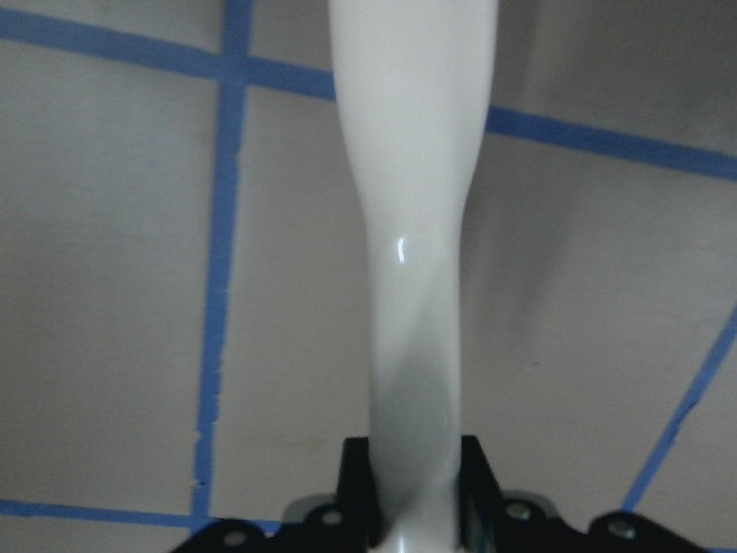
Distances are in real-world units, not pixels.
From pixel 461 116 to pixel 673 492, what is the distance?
0.961ft

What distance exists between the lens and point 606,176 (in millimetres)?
217

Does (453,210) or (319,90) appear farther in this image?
(319,90)

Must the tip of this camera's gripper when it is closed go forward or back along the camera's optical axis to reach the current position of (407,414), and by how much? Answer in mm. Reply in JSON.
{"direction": "back", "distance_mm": 28}

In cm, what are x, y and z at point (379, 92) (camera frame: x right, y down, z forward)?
(0.2, -4.4, 12.6)

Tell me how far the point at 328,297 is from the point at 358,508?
122 mm

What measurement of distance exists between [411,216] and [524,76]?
100 mm

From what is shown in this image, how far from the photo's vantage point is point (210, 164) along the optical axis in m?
0.201

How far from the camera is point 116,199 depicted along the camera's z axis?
0.672 ft

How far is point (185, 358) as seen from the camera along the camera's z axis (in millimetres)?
241

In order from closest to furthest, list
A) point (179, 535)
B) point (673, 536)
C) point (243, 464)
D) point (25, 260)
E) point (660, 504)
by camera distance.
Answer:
point (673, 536) < point (25, 260) < point (243, 464) < point (179, 535) < point (660, 504)

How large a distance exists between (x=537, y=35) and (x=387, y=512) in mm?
165

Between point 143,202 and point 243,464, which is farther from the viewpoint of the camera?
point 243,464

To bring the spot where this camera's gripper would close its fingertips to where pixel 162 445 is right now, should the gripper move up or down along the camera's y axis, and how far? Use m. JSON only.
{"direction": "down", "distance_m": 0.025}

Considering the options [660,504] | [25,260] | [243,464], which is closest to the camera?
[25,260]

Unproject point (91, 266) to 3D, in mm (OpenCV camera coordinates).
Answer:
(-113, -5, 217)

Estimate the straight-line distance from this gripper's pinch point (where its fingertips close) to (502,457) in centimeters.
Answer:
14.6

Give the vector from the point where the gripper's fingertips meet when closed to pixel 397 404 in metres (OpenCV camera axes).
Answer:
(-0.005, -0.026, -0.027)

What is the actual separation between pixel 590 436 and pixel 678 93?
175mm

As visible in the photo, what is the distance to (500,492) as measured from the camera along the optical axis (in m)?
0.125

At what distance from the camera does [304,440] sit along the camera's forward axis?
271 mm

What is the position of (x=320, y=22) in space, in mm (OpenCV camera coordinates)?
(-17, -87, 182)

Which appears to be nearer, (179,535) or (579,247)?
(579,247)

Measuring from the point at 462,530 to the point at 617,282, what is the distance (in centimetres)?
14.8

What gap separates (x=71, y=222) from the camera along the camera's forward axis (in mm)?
208

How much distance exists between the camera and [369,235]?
0.448 feet

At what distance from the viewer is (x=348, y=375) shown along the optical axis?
0.253m
